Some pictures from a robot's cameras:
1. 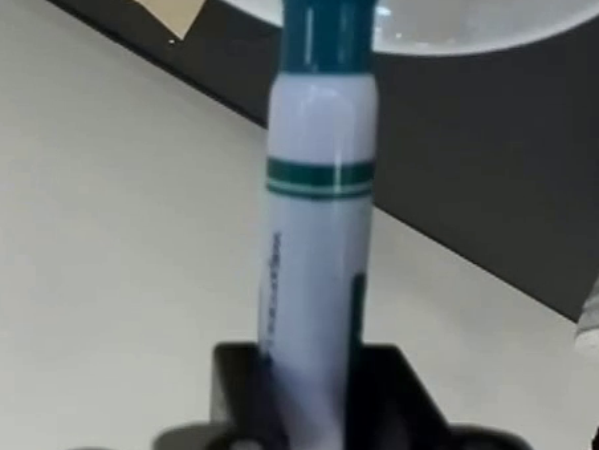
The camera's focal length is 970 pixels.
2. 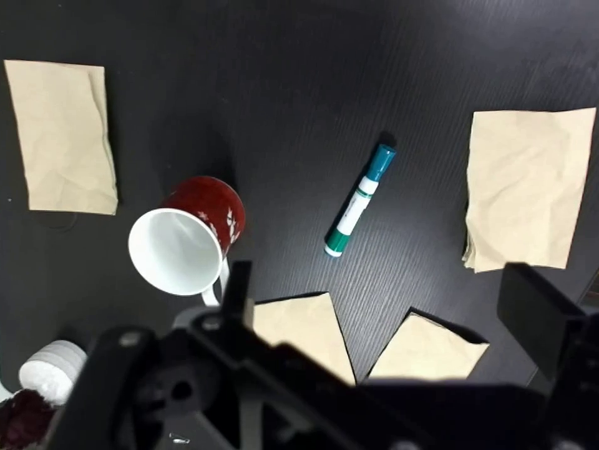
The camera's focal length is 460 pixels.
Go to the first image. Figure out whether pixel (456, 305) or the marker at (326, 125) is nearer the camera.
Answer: The marker at (326, 125).
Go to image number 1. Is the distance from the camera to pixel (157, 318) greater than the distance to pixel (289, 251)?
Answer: Yes.
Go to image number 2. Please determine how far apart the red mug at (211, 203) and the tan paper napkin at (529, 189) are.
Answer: Approx. 31.5 centimeters.
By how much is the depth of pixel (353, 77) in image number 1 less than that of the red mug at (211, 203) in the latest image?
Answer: 29.8 centimeters.
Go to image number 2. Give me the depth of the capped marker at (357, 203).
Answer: Approx. 47.1 centimeters.
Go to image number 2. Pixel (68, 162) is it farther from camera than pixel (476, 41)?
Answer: Yes.
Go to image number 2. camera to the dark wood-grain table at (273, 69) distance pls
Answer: Approx. 44.0 centimeters.
